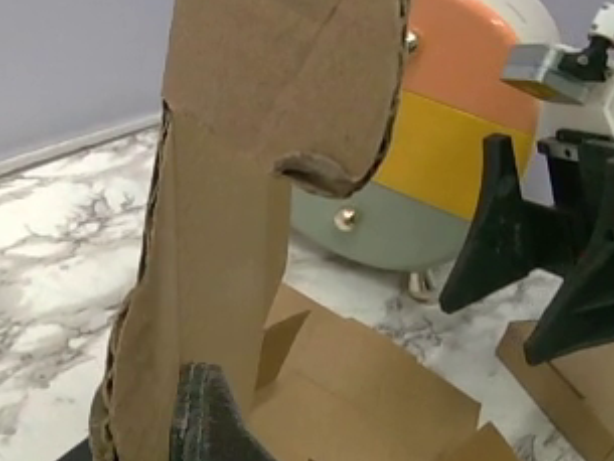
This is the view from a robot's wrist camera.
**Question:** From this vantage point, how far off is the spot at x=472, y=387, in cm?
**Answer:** Somewhere near 62.0 cm.

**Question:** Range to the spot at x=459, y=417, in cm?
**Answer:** Somewhere near 54.0 cm.

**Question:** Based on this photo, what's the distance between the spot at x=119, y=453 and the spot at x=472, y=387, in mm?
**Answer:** The distance is about 559 mm.

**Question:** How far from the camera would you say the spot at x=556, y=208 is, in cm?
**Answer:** The camera is 53.4 cm from the spot at x=556, y=208.

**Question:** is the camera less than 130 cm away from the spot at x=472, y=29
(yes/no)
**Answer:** Yes

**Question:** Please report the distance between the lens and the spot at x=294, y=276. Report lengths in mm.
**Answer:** About 690 mm from the camera.

